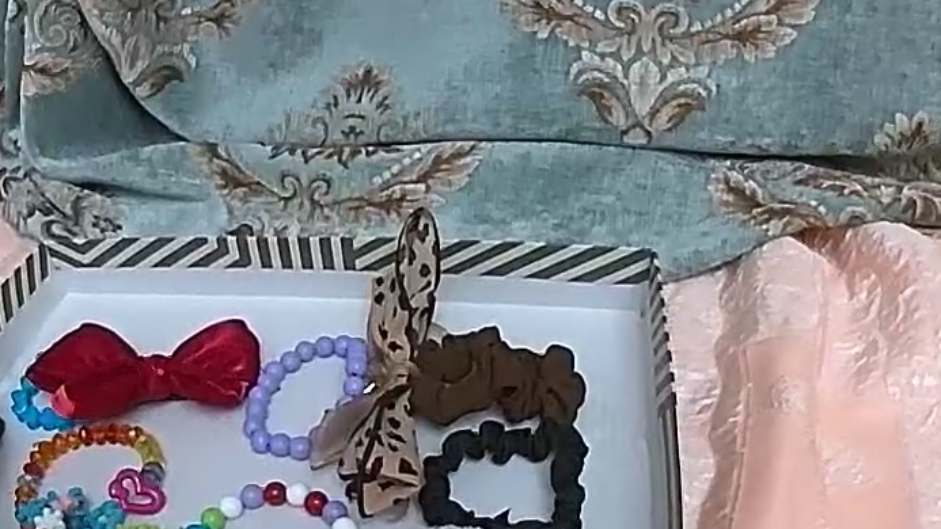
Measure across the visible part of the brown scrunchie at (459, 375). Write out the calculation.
True size: about 7.2 cm
Opposite edges: (413, 375), (581, 377)
Size in pixels = sqrt((581 - 413)^2 + (377 - 375)^2) = 168 px
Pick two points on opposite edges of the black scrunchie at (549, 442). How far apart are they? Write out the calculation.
True size: about 6.1 cm
Opposite edges: (424, 466), (582, 487)
Size in pixels = sqrt((582 - 424)^2 + (487 - 466)^2) = 159 px
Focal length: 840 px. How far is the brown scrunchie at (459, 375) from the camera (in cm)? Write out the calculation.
Distance from the camera = focal length * true size / size in pixels = 840 * 7.2 / 168 = 36.0 cm
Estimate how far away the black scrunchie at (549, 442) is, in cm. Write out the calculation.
Distance from the camera = focal length * true size / size in pixels = 840 * 6.1 / 159 = 32.2 cm
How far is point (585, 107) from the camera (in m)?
0.45
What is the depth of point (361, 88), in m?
0.49
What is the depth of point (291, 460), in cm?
34.8
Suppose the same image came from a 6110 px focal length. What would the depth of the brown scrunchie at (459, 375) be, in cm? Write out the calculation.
Distance from the camera = focal length * true size / size in pixels = 6110 * 7.2 / 168 = 261.9 cm
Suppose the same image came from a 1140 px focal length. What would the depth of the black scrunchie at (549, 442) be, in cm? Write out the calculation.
Distance from the camera = focal length * true size / size in pixels = 1140 * 6.1 / 159 = 43.7 cm
